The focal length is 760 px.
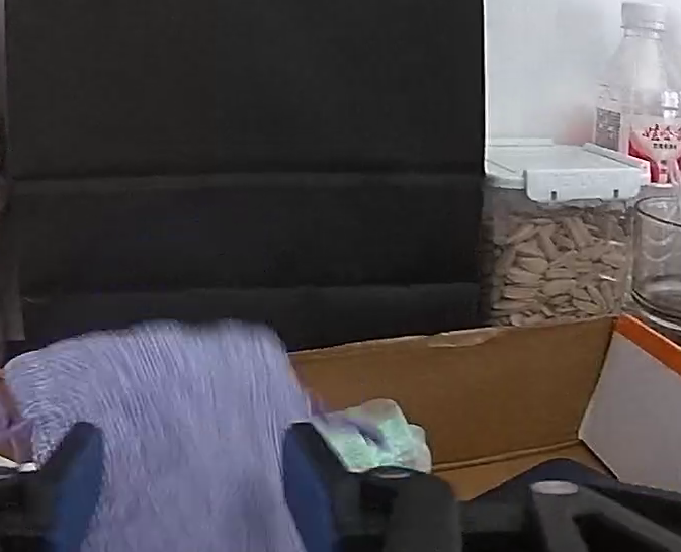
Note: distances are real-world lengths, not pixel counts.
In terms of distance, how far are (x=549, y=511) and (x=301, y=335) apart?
1.085 ft

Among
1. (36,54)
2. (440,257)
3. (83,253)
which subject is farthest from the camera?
(440,257)

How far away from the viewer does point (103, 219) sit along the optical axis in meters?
0.387

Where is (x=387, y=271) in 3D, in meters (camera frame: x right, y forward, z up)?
(0.026, 0.419, 0.002)

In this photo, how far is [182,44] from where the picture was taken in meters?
0.371

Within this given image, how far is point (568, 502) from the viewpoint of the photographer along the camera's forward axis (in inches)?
3.78

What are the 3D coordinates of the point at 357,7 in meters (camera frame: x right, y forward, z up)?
(0.012, 0.375, 0.138)

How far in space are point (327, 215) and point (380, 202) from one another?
3.0cm

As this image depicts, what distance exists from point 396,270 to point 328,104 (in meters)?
0.098

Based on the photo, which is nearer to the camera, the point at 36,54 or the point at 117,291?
the point at 36,54

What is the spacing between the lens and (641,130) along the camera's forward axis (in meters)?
0.482

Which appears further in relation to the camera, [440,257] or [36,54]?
[440,257]

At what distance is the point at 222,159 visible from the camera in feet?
1.278

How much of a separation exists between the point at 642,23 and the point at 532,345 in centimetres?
27.4

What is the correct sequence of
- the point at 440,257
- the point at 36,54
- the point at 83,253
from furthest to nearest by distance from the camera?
the point at 440,257 → the point at 83,253 → the point at 36,54

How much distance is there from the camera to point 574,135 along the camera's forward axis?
53.8 cm

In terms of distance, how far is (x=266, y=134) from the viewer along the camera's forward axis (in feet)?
1.277

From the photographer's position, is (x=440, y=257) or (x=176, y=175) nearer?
(x=176, y=175)

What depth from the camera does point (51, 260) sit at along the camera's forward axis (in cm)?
38.7

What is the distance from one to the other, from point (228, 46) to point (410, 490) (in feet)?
1.041

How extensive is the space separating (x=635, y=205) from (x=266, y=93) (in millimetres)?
230

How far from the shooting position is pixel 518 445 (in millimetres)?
364

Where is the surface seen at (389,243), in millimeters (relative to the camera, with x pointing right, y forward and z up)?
(27, 414, 18)
